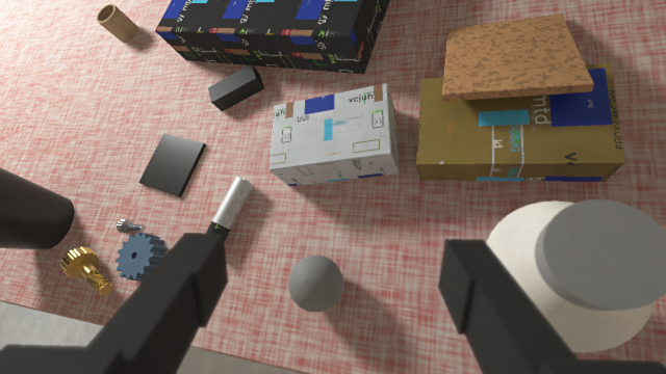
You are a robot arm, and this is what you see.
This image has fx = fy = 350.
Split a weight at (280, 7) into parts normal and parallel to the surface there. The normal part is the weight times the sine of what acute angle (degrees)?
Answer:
90
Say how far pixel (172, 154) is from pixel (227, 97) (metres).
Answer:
0.08
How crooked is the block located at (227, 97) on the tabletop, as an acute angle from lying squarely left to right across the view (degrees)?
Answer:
19
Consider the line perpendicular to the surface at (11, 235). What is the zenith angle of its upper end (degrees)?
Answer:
82
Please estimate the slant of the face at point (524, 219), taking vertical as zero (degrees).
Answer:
28
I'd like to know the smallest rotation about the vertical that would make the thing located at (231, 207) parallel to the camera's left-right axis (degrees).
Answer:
63
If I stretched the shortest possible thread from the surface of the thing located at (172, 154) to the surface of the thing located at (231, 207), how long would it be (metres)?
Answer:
0.06
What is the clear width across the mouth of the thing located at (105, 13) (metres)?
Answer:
0.03
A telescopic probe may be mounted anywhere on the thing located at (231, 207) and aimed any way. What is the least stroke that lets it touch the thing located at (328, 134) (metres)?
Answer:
0.03
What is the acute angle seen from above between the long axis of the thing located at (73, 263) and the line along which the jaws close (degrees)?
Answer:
31
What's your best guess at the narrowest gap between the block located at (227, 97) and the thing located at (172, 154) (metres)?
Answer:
0.04
